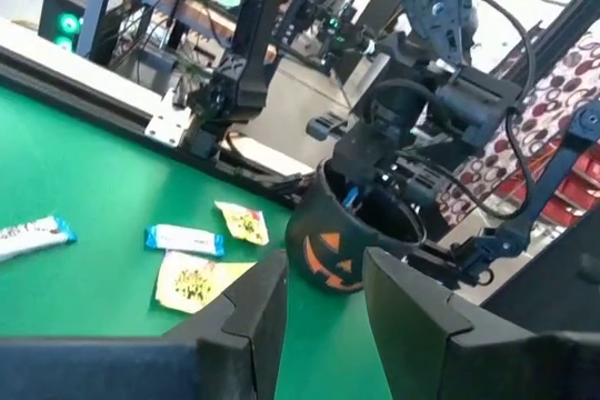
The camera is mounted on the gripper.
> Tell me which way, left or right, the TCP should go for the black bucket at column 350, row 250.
right
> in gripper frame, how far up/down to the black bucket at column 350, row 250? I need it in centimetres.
14.8 cm down
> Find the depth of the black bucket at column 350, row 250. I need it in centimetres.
43.7 cm
